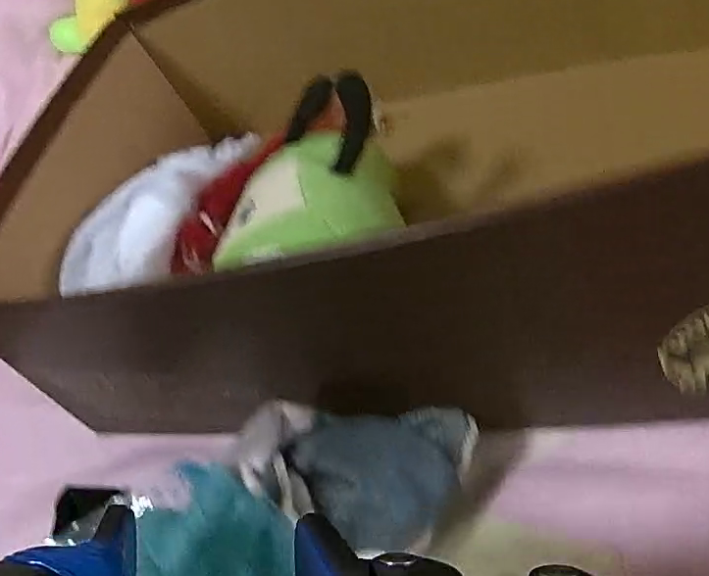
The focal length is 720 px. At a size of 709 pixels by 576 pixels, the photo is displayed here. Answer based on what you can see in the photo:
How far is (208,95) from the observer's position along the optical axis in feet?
1.293

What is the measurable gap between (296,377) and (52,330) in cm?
8.2

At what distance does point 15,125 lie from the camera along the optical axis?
618 millimetres

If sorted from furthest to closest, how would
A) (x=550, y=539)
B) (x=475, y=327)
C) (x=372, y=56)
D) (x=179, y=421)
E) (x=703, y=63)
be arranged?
(x=372, y=56)
(x=703, y=63)
(x=179, y=421)
(x=550, y=539)
(x=475, y=327)

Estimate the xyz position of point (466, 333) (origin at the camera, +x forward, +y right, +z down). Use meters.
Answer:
(0.180, 0.028, 0.011)

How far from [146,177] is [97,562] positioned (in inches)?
9.39

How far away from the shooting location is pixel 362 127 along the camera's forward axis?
0.247 meters

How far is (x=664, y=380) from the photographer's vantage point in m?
0.184

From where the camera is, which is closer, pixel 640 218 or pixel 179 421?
pixel 640 218

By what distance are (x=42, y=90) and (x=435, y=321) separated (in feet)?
1.946

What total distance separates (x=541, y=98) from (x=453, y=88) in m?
0.050

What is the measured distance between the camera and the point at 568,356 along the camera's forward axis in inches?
7.21

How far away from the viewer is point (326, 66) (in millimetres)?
368

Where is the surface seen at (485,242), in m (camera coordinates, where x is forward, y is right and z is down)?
(0.151, 0.027, -0.010)

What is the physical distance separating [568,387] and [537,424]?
27 millimetres

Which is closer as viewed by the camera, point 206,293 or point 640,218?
point 640,218

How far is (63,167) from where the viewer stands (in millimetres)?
315

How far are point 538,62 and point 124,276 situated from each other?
0.723 feet

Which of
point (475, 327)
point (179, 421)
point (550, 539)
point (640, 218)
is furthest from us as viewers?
point (179, 421)

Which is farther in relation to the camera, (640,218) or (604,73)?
(604,73)

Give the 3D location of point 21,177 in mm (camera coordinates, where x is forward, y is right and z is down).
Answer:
(292, -143, -50)

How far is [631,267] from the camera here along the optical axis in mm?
152

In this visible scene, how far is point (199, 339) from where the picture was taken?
20.5 centimetres
